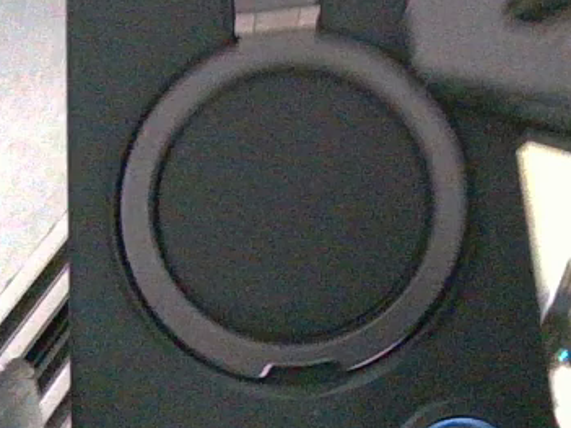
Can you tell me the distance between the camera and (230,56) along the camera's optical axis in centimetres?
11.9

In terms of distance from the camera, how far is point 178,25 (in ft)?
0.397

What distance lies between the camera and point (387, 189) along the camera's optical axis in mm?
116

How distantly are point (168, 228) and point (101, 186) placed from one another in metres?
0.015

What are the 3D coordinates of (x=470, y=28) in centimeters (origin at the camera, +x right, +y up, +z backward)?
(2.9, 2.9, -9.7)

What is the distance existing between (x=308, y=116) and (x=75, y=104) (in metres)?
0.043

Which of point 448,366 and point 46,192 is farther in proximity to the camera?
point 46,192

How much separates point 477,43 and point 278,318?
0.058 metres

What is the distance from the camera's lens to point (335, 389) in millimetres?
113

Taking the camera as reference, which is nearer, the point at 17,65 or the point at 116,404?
the point at 116,404

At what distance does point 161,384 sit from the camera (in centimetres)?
11.4

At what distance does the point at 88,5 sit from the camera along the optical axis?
0.397 feet

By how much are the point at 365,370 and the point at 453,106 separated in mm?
49

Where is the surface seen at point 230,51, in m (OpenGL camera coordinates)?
(-0.010, 0.030, -0.119)

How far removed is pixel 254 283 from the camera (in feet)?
0.385

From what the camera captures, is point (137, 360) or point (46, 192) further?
point (46, 192)

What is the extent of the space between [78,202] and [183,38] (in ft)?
0.119

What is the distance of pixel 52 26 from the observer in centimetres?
24.9

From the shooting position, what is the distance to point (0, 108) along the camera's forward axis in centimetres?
24.1

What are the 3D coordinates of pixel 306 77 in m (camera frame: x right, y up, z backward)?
(0.004, 0.026, -0.119)

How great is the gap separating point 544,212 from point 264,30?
0.621 m
